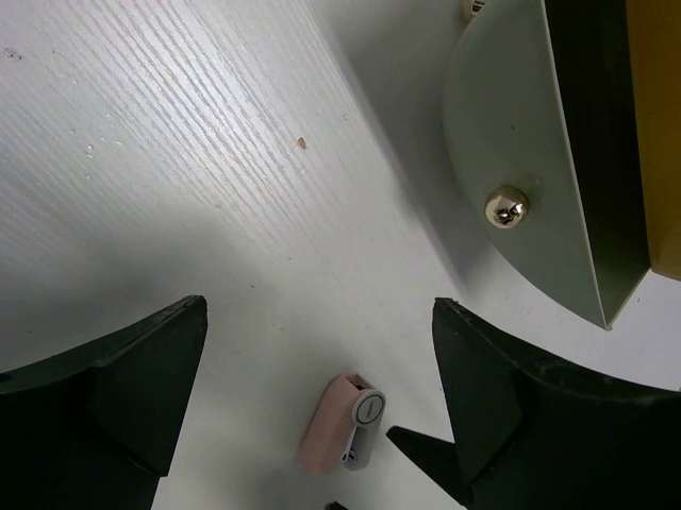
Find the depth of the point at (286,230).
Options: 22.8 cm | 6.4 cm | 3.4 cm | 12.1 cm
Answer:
22.8 cm
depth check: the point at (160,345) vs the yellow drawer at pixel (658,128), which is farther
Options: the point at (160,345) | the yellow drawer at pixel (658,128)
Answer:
the yellow drawer at pixel (658,128)
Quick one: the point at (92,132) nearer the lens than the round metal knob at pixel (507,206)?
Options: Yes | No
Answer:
Yes
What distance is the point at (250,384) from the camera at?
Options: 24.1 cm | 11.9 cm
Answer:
24.1 cm
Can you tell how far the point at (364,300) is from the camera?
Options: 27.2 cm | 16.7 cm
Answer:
27.2 cm
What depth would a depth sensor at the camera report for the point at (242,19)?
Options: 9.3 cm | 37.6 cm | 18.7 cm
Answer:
18.7 cm
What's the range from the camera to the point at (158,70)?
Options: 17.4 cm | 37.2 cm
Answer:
17.4 cm
